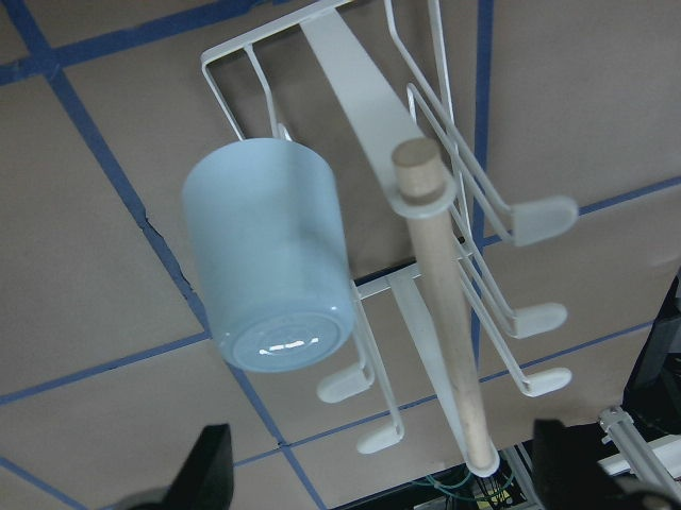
(1) Which is closer to where the photo was taken from, the surface at (479,146) or the surface at (235,172)?
(A) the surface at (479,146) (B) the surface at (235,172)
Solution: (B)
(2) Am I right that the surface at (595,389) is closer to the camera than the surface at (263,183), or not?
(A) Yes (B) No
Solution: (B)
(3) how far away is the surface at (596,18) from the camera in this shot
(A) 31 centimeters (B) 17 centimeters
Solution: (A)
(4) Along the viewing direction, how far away is the surface at (89,383)?
(A) 42 centimeters (B) 28 centimeters (C) 12 centimeters (D) 19 centimeters
Solution: (A)
(5) Are the camera and the surface at (358,82) separated by more than 40 centimeters?
(A) Yes (B) No
Solution: (B)
